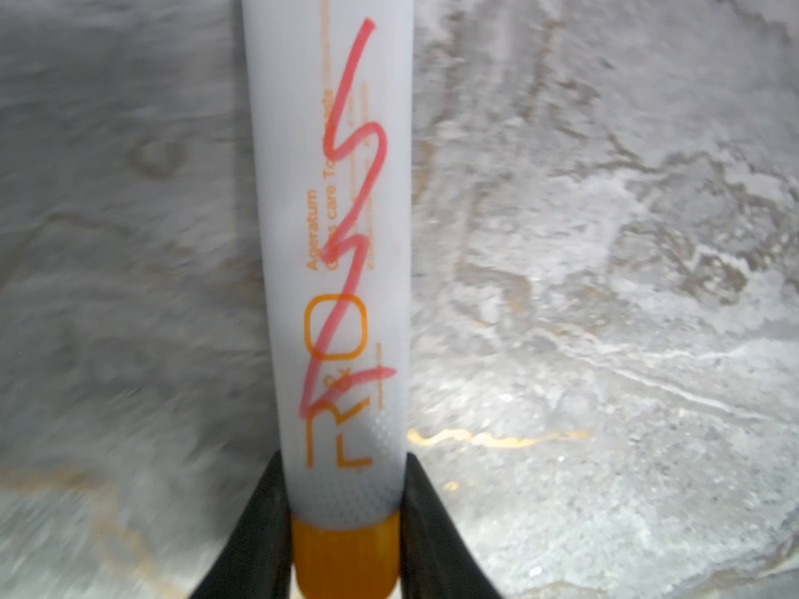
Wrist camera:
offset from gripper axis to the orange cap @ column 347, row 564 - left 0.1cm, then down 0.1cm
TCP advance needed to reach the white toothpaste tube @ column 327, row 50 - 2.0cm
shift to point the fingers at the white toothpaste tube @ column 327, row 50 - left 0.5cm, then up 9.8cm
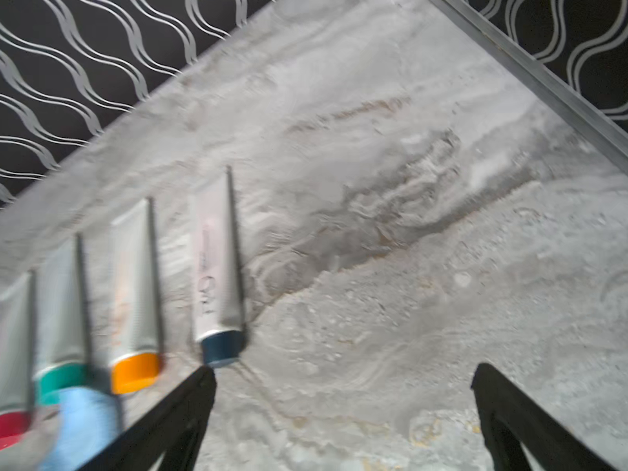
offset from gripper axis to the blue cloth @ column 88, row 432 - left 23.0cm, then down 16.2cm
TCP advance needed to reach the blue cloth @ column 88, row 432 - 6.8cm
